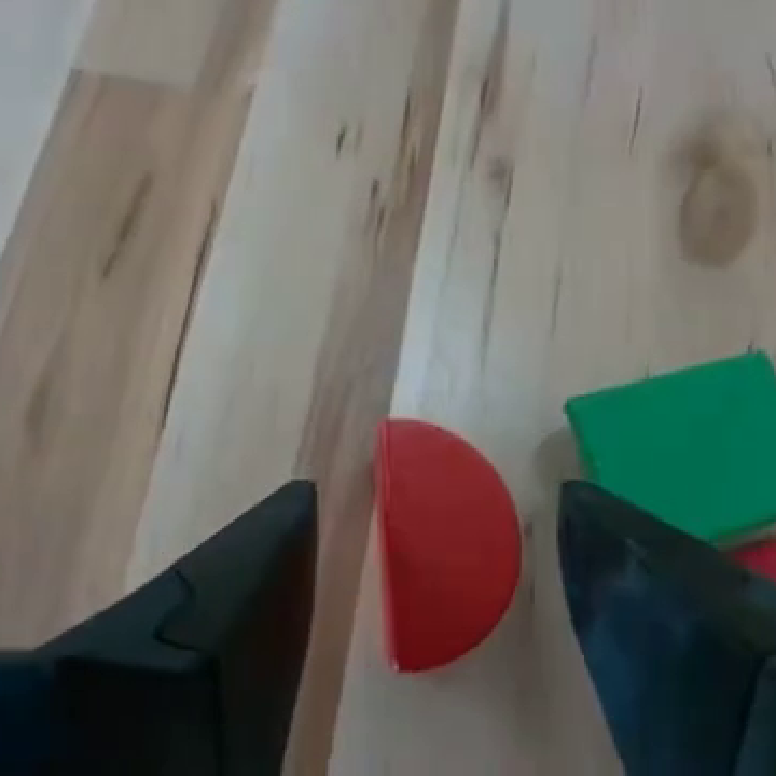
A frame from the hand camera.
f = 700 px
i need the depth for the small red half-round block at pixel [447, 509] About 101 mm.
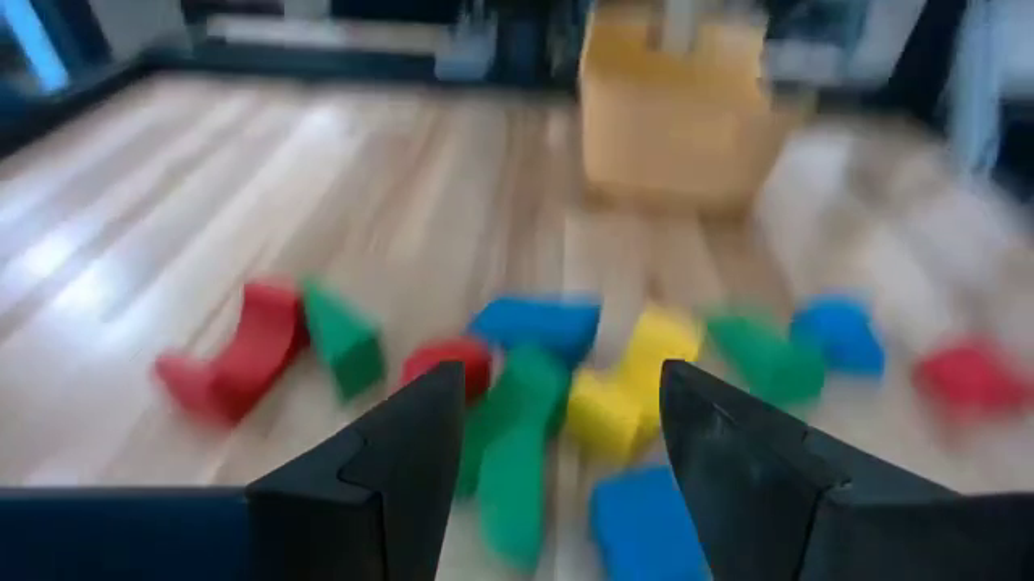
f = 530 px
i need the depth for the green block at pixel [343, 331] About 218 mm.
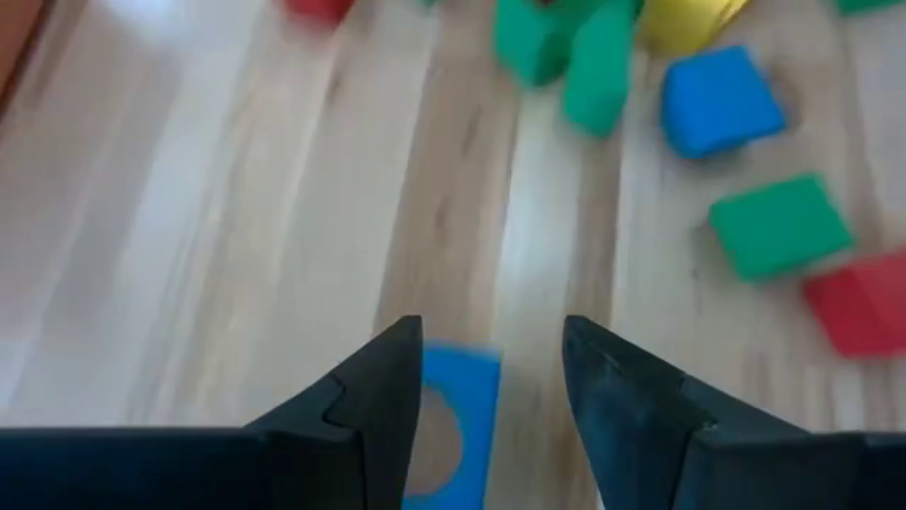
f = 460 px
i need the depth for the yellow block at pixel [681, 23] About 188 mm.
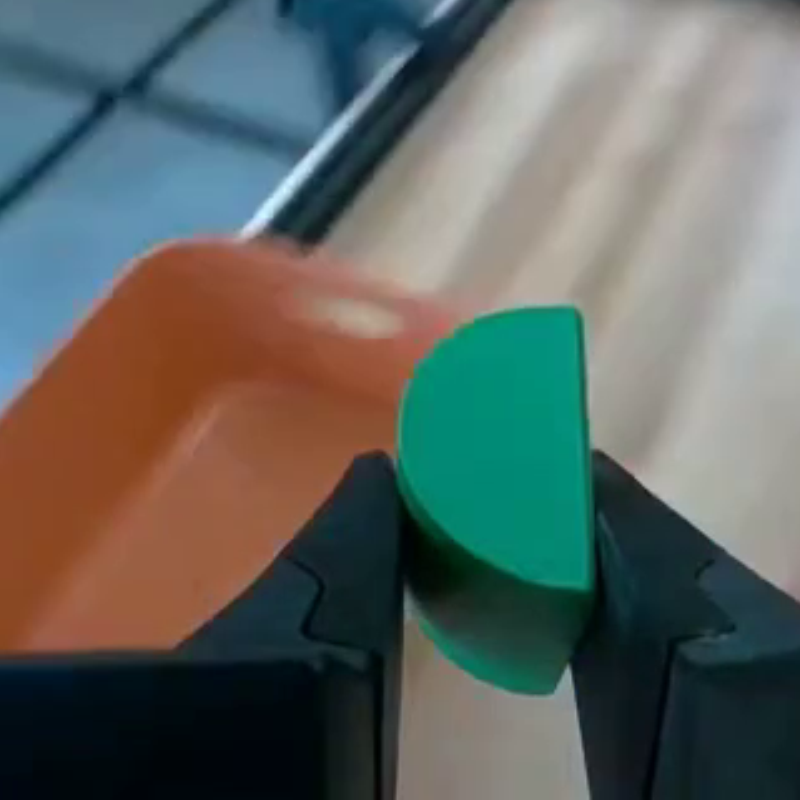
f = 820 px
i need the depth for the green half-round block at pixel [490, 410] About 98 mm.
